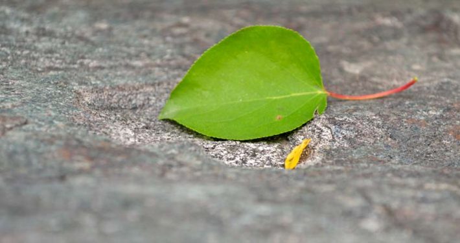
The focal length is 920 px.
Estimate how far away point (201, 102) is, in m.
0.318
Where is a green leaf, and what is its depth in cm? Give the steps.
Pixel: (250, 85)
Edges: (161, 113), (319, 66)
Span in the image = √((319 − 161)² + (113 − 66)²) = 165 px
Physical span ≈ 5.8 cm
Distance from the camera = focal length × physical span / span in the image = 920 × 5.8 / 165 = 32.3 cm
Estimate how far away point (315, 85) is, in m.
0.327
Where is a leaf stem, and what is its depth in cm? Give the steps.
Pixel: (374, 94)
Edges: (328, 94), (417, 80)
Span in the image = √((417 − 328)² + (94 − 80)²) = 90 px
Physical span ≈ 3.3 cm
Distance from the camera = focal length × physical span / span in the image = 920 × 3.3 / 90 = 33.7 cm
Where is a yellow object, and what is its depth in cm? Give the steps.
Pixel: (295, 155)
Edges: (285, 168), (308, 138)
Span in the image = √((308 − 285)² + (168 − 138)²) = 38 px
Physical span ≈ 1.2 cm
Distance from the camera = focal length × physical span / span in the image = 920 × 1.2 / 38 = 29.1 cm
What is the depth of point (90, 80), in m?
0.343
